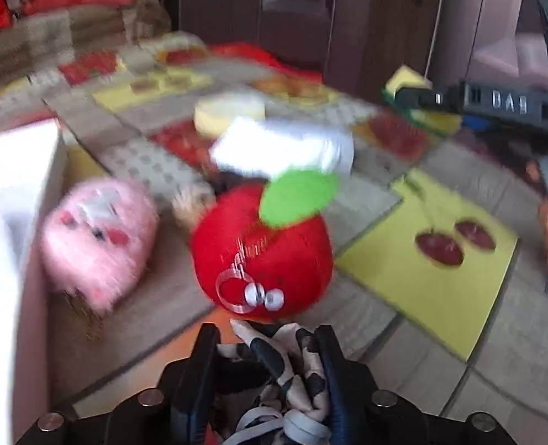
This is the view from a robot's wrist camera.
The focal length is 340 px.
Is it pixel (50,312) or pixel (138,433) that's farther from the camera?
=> Pixel (50,312).
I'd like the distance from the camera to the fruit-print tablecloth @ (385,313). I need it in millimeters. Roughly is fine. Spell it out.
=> One hundred seventy-four millimetres.
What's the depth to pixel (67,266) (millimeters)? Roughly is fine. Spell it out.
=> One hundred forty-one millimetres.
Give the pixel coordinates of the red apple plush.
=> (264,252)
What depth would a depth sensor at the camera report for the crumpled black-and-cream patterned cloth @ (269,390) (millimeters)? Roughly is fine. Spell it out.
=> Ninety-two millimetres.
